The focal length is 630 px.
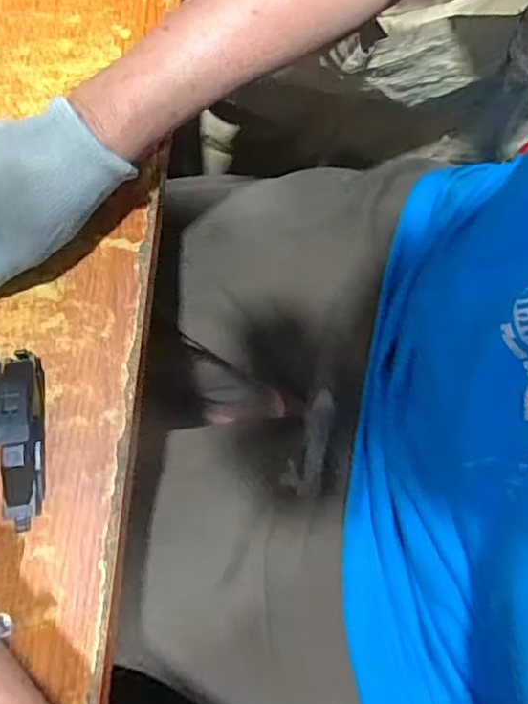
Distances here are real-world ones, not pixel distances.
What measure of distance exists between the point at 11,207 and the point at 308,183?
0.839 feet

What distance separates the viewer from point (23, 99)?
36.3cm

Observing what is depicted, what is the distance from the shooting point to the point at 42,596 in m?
0.318

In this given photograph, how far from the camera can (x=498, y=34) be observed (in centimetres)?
36.6

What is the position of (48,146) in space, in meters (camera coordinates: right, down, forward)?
(-0.103, -0.100, 0.276)

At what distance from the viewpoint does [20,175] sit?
276mm

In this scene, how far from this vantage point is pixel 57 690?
12.25 inches

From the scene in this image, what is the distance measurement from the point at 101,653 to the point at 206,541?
11.3 cm

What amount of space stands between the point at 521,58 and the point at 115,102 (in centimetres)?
27.6

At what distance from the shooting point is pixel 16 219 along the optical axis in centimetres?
28.6

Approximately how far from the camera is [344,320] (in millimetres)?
450

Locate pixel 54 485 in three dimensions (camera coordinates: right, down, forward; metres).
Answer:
(-0.106, 0.058, 0.328)

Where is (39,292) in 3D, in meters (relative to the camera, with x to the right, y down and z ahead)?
(-0.126, -0.039, 0.342)

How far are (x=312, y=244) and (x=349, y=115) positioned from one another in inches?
5.42

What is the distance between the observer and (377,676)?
1.309ft

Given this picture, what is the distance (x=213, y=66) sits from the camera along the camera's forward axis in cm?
29.3

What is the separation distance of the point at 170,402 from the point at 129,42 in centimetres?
43.0
